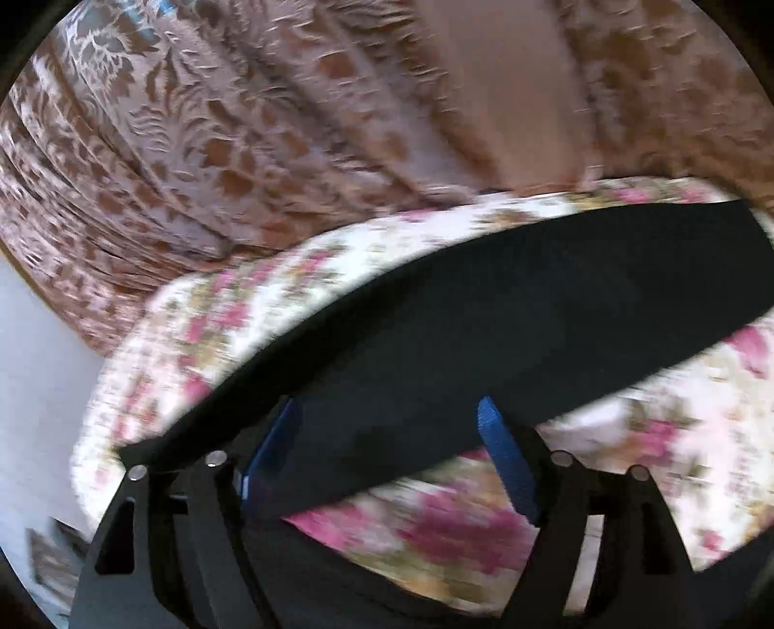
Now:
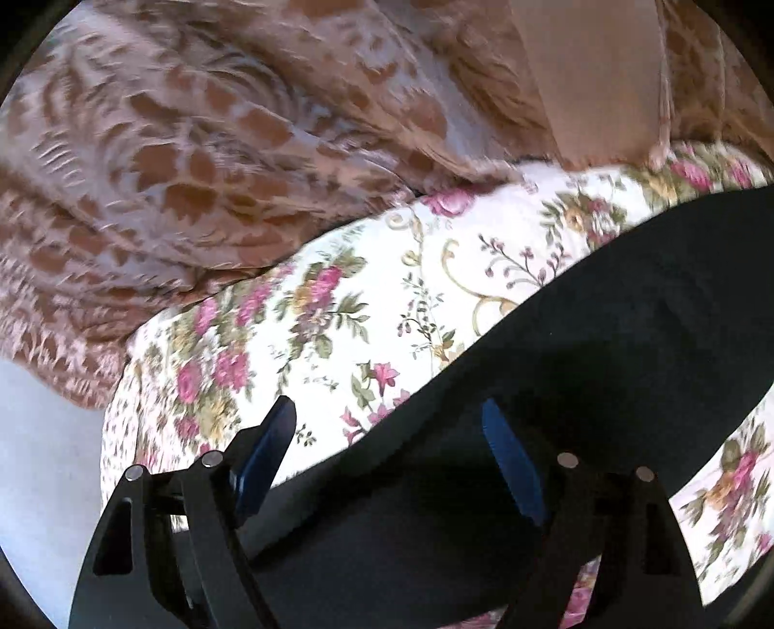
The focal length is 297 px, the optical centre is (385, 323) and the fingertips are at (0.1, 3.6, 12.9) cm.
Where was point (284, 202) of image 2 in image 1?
[300, 201]
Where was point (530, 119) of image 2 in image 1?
[486, 155]
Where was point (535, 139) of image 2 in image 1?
[492, 172]
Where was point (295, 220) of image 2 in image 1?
[306, 218]
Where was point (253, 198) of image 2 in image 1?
[279, 193]
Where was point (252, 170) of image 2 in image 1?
[282, 172]
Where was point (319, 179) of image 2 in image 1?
[328, 188]
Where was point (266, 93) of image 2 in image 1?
[300, 121]
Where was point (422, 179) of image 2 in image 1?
[402, 198]
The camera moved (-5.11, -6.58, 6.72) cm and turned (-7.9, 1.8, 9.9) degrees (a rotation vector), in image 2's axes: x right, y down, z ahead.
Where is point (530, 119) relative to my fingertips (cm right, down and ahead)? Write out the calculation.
Same point in image 1: (486, 155)
Lens distortion: too large to triangulate
Depth ≈ 16.7 cm
Right of the camera ≈ 11.1 cm
Down from the camera ≈ -15.6 cm
From the fingertips = (right, down, depth) - fingertips = (11.1, -15.6, 16.7) - (0.1, 3.6, 12.9) = (11.0, -19.2, 3.8) cm
Is that point where the fingertips would close? no
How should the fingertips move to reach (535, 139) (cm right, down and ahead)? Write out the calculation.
Same point in image 1: (492, 172)
Lens distortion: too large to triangulate
Depth ≈ 18.3 cm
Right of the camera ≈ 12.1 cm
Down from the camera ≈ -14.9 cm
From the fingertips = (right, down, depth) - fingertips = (12.1, -14.9, 18.3) - (0.1, 3.6, 12.9) = (12.0, -18.5, 5.4) cm
Is that point where the fingertips would close? no
